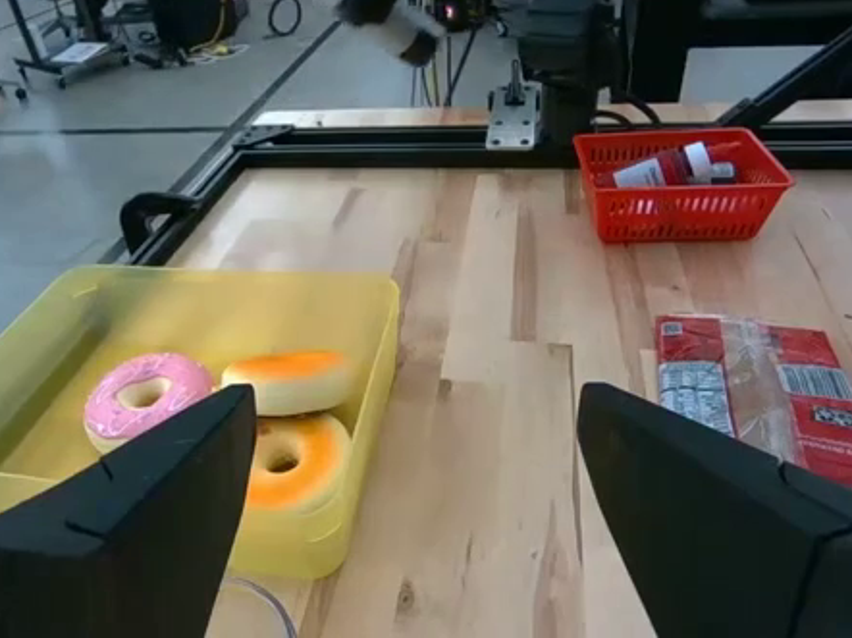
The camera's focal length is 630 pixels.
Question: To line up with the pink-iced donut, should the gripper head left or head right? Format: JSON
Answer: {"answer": "left"}

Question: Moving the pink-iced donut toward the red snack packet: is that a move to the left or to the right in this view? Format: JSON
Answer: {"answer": "right"}

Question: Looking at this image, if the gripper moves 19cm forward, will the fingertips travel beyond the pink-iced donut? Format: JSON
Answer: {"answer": false}

